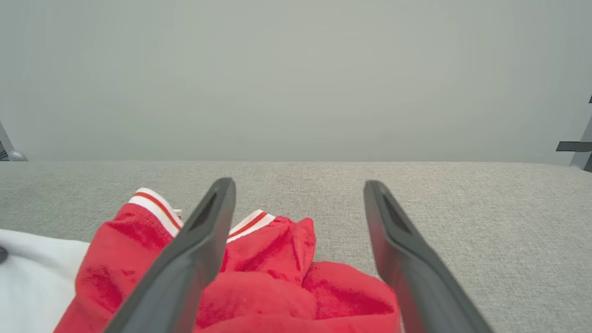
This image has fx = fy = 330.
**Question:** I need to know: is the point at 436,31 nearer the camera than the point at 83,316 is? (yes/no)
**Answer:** no

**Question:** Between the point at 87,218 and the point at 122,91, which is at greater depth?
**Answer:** the point at 122,91

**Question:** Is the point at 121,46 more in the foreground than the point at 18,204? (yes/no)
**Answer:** no

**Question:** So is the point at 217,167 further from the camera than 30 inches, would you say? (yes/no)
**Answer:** no

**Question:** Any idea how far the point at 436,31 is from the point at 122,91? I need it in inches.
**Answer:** 22.4 inches

